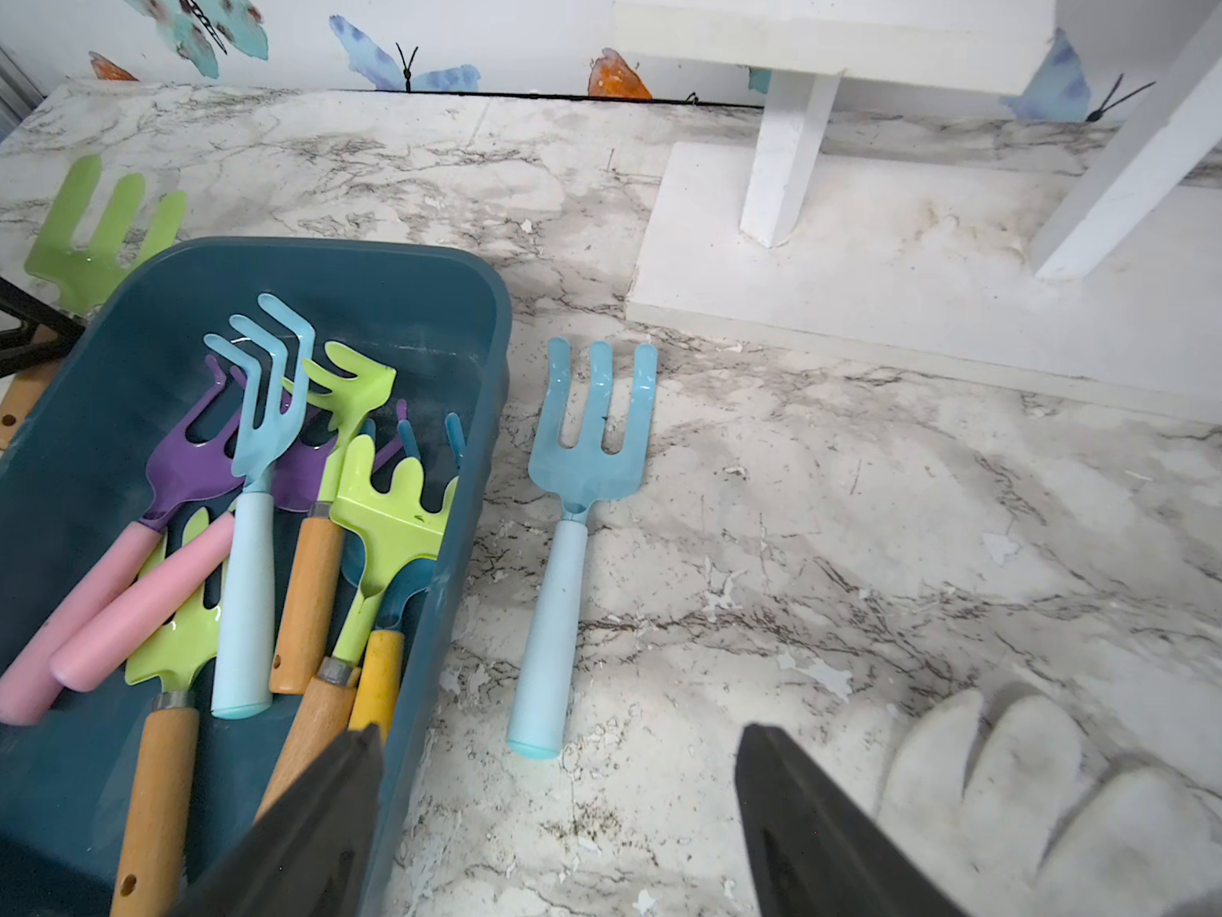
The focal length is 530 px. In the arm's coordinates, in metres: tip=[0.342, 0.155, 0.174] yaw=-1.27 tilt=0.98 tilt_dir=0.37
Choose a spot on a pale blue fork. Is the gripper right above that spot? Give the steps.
Pale blue fork: at (589, 437)
Spot straight below the gripper: (585, 773)
Error right in the image ≈ 0.008 m
Error up in the image ≈ 0.158 m
Image right, in the arm's axes = (cos(yaw), sin(yaw)) = (cos(-1.27), sin(-1.27)) = (0.296, -0.955)
Image up, in the arm's axes = (-sin(yaw), cos(yaw)) = (0.955, 0.296)
Move = error right * image right + error up * image up = 0.008 * (0.296, -0.955) + 0.158 * (0.955, 0.296) = (0.153, 0.039) m
Target = tip + move = (0.342, 0.155) + (0.153, 0.039) = (0.495, 0.194) m
Length of the move = sqrt(0.153^2 + 0.039^2) = 0.158 m
Lined up (within 0.02 m)? 0.158 >= 0.02, so no
